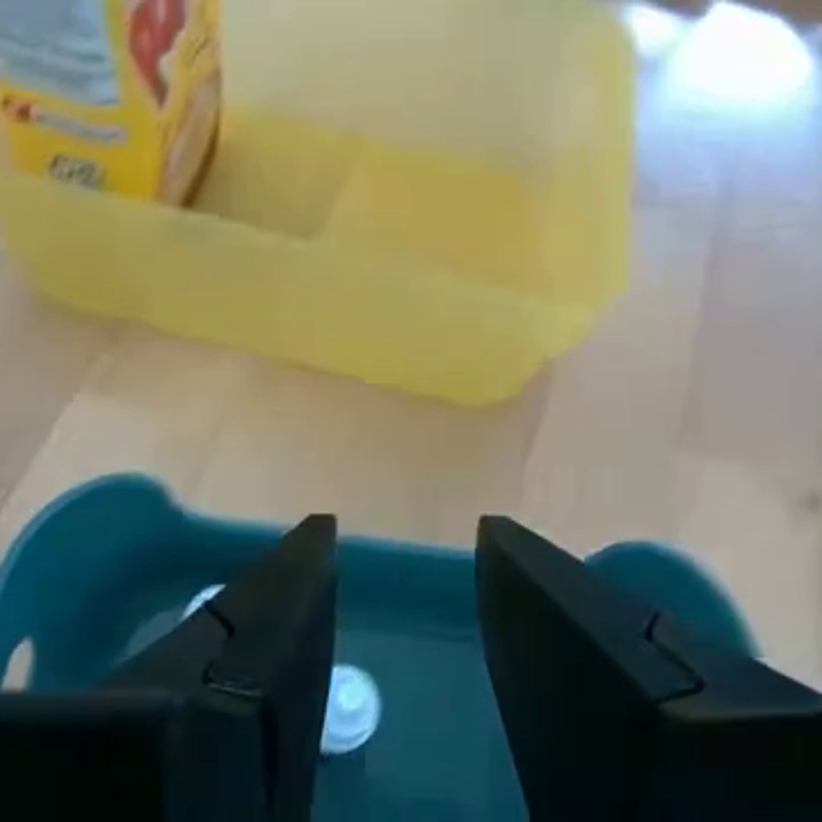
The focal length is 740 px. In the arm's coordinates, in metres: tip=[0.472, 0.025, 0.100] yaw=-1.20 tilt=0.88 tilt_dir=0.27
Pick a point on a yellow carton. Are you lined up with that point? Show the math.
Yellow carton: pixel (103, 65)
Going straight down, the gripper lands at: (328, 680)
Gap right in the image: about -0.065 m
Gap up in the image: about 0.123 m
Image right, in the arm's axes = (cos(yaw), sin(yaw)) = (cos(-1.20), sin(-1.20)) = (0.362, -0.932)
Image up, in the arm's axes = (-sin(yaw), cos(yaw)) = (0.932, 0.362)
Move = gap right * image right + gap up * image up = -0.065 * (0.362, -0.932) + 0.123 * (0.932, 0.362) = (0.091, 0.105) m
Target = tip + move = (0.472, 0.025) + (0.091, 0.105) = (0.563, 0.130) m
Length of the move = sqrt(0.091^2 + 0.105^2) = 0.139 m
Lined up (within 0.02 m)? 0.139 >= 0.02, so no
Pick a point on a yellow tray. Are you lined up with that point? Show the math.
Yellow tray: pixel (457, 286)
Going straight down, the gripper lands at: (328, 680)
Gap right in the image: about 0.023 m
Gap up in the image: about 0.078 m
Image right, in the arm's axes = (cos(yaw), sin(yaw)) = (cos(-1.20), sin(-1.20)) = (0.362, -0.932)
Image up, in the arm's axes = (-sin(yaw), cos(yaw)) = (0.932, 0.362)
Move = gap right * image right + gap up * image up = 0.023 * (0.362, -0.932) + 0.078 * (0.932, 0.362) = (0.081, 0.007) m
Target = tip + move = (0.472, 0.025) + (0.081, 0.007) = (0.553, 0.032) m
Length of the move = sqrt(0.081^2 + 0.007^2) = 0.081 m
Lined up (within 0.02 m)? 0.081 >= 0.02, so no
